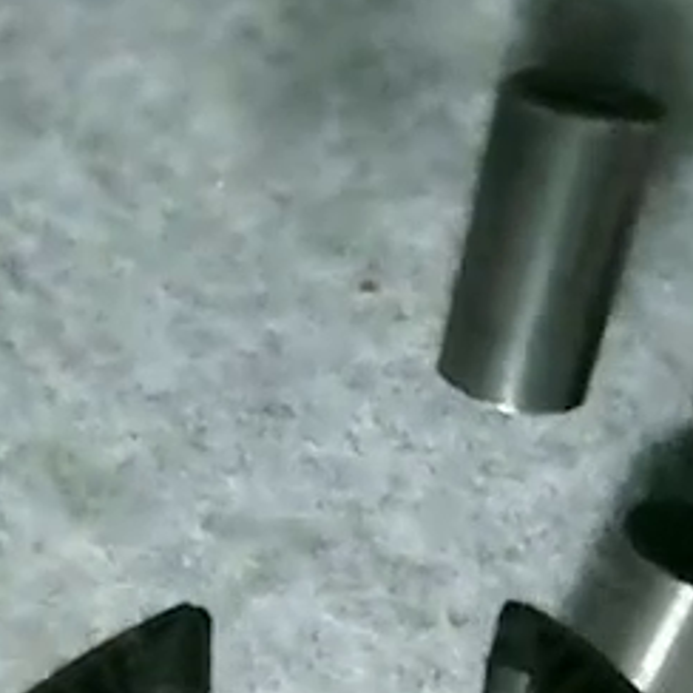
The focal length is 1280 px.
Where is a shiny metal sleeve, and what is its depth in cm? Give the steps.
Location: (569, 157)
Edge pixels: (511, 411), (583, 92)
Size in pixels = sqrt((583 - 511)**2 + (411 - 92)**2) = 327 px
Physical size ~ 3.4 cm
Distance = focal length * physical size / size in pixels = 1280 * 3.4 / 327 = 13.3 cm
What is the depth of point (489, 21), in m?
0.137
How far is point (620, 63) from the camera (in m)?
0.137
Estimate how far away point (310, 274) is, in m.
0.153
